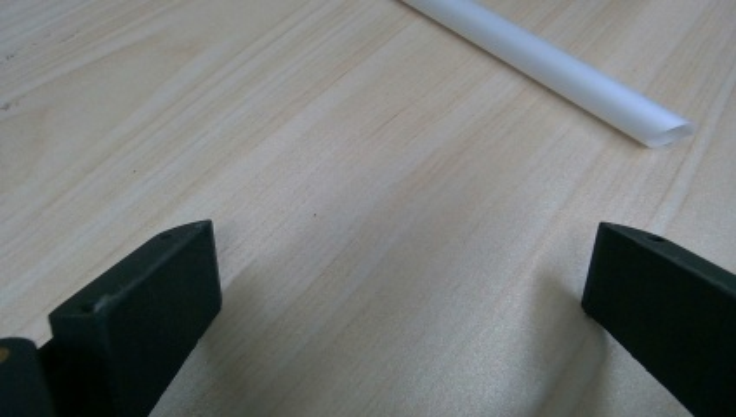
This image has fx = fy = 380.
(1) How far from the camera would you say the spot at pixel column 667, row 195 is in centimetres? Use a full sentence.
Solution: The spot at pixel column 667, row 195 sits 11.0 cm from the camera.
(2) Estimate how far from the lens the spot at pixel column 632, row 284 is. [centimetres] Use a full sentence.
Solution: Looking through the camera, the spot at pixel column 632, row 284 is about 7.3 cm away.
(3) For this image, determine the depth of the white tube near column 556, row 65. [centimetres] Use a full sentence.
Solution: From the viewpoint of this photo, the white tube near column 556, row 65 is 12.5 cm away.
(4) What's the distance to the spot at pixel column 89, row 275 from the camera position in centimetres? Use a full sentence.
Solution: The scene depth at the spot at pixel column 89, row 275 is 9.9 cm.
(5) Find which of the spot at pixel column 349, row 80 and the spot at pixel column 247, row 289 lies farther from the camera. Use a full sentence.
Solution: Between the spot at pixel column 349, row 80 and the spot at pixel column 247, row 289, the object deeper in the scene is the spot at pixel column 349, row 80.
(6) In this picture, how far from the camera is the spot at pixel column 646, row 216 in centimetres? Use a full sentence.
Solution: The distance between the lens and the spot at pixel column 646, row 216 is 10.7 cm.
(7) distance from the white tube near column 556, row 65 to the spot at pixel column 632, row 284 in centimetres? Use a full sentence.
Solution: distance from the white tube near column 556, row 65 to the spot at pixel column 632, row 284 is roughly 8.3 cm
(8) Depth of the spot at pixel column 417, row 99 from the viewer in centimetres? Use a full sentence.
Solution: The spot at pixel column 417, row 99 lies at roughly 12.7 cm from the camera.
